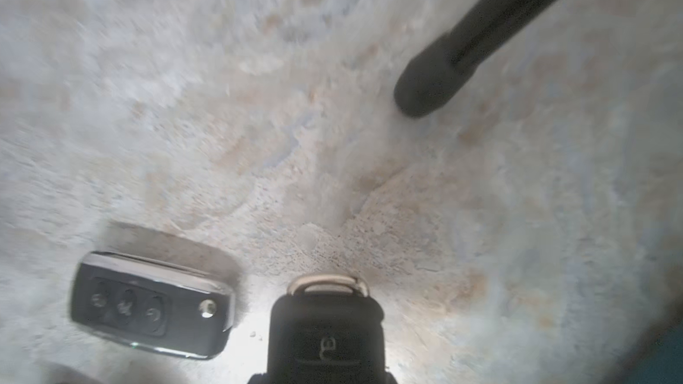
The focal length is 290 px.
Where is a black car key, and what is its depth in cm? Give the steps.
Pixel: (155, 305)
Opposite edges: (73, 287), (231, 323)
Apparent size = √((231 − 73)² + (323 − 287)²) = 162 px
True size ≈ 7.0 cm
Depth = focal length × true size ÷ apparent size = 290 × 7.0 ÷ 162 = 12.5 cm
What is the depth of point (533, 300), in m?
0.127
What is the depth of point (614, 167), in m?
0.117
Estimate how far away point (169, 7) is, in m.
0.123
